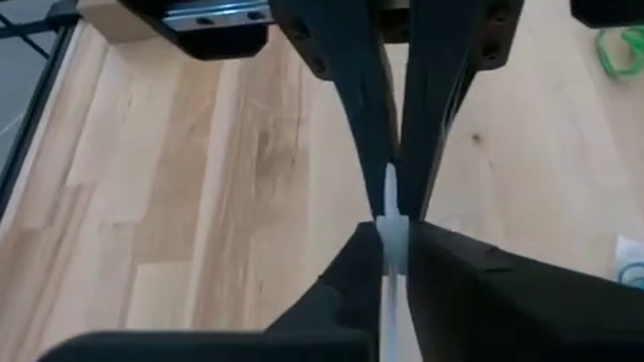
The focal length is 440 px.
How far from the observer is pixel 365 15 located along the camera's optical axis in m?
0.118

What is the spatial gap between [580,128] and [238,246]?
263mm

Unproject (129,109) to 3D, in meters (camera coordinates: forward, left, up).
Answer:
(0.414, 0.179, 0.067)

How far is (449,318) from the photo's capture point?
6.1cm

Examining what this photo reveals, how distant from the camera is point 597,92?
0.312 m

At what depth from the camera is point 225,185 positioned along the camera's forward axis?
0.352 m

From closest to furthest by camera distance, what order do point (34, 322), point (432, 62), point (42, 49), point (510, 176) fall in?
point (432, 62) → point (510, 176) → point (34, 322) → point (42, 49)

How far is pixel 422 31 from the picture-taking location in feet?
0.376

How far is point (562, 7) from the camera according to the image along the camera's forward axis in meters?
0.353

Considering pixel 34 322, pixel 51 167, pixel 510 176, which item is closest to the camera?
pixel 510 176

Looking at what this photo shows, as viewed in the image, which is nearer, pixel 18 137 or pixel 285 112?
pixel 285 112

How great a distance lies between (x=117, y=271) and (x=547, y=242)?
0.308 m

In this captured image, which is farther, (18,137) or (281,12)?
(18,137)

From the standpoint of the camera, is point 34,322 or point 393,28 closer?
point 393,28

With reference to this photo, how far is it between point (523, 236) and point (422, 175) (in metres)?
0.197

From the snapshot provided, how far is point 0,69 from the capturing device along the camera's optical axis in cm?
49.2

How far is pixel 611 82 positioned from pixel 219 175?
312mm

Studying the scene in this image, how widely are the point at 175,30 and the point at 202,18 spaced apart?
15mm

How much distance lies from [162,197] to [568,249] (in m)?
0.302

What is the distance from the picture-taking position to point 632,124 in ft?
0.968

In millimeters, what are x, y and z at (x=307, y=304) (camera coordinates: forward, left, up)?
(67, 2, -19)

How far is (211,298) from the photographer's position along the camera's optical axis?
0.313 meters

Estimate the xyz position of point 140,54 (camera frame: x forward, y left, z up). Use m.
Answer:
(0.445, 0.183, 0.128)
